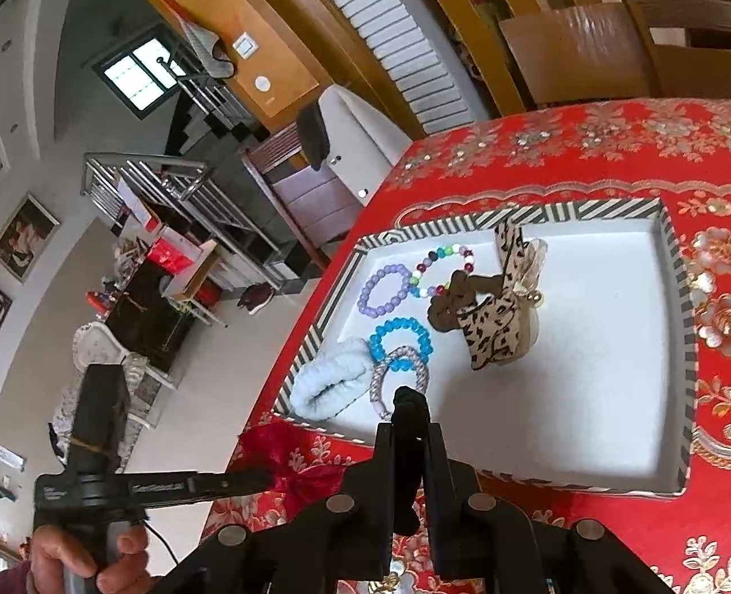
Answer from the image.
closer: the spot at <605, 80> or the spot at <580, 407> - The spot at <580, 407>.
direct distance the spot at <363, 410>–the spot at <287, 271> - 210.1cm.
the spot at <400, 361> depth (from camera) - 30.2cm.
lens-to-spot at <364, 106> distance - 81.6cm.
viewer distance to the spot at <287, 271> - 231.0cm.
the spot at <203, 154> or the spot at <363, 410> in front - The spot at <363, 410>.
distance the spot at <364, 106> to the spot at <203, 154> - 292.0cm.
